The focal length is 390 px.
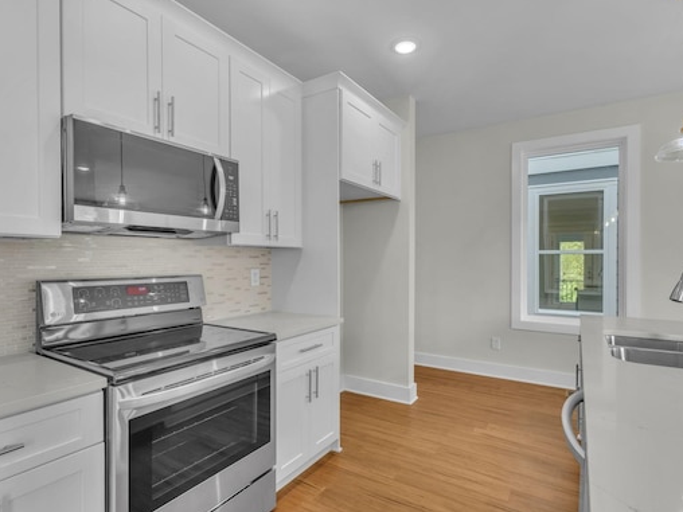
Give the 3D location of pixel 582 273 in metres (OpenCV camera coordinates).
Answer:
(2.45, 0.18, 3.87)

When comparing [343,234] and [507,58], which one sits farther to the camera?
[343,234]

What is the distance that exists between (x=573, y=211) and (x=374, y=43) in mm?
2742

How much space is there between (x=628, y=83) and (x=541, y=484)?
9.99 ft

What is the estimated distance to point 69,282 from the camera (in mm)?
1741

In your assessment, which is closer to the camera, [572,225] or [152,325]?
[152,325]

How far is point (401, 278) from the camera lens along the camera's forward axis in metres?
3.38

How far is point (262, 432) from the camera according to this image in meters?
1.89

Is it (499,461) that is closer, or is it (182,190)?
(182,190)

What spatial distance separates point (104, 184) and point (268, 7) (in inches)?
53.1

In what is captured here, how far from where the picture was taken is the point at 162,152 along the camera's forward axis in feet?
5.83

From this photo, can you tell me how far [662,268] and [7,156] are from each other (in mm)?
4302

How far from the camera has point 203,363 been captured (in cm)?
160

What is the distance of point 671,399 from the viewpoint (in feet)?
3.08

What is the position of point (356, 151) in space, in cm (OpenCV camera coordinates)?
(11, -73, 274)

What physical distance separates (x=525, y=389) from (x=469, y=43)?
3.01 m

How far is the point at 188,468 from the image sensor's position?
1.55m

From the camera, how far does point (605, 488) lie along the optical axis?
1.87ft

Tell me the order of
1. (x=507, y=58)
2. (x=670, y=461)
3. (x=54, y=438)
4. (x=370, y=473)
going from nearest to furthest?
(x=670, y=461) < (x=54, y=438) < (x=370, y=473) < (x=507, y=58)

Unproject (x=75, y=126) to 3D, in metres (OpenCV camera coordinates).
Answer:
(-0.98, -0.48, 1.51)

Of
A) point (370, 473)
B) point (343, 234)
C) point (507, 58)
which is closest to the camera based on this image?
point (370, 473)

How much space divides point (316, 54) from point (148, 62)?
1241mm

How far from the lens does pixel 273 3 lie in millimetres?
2164
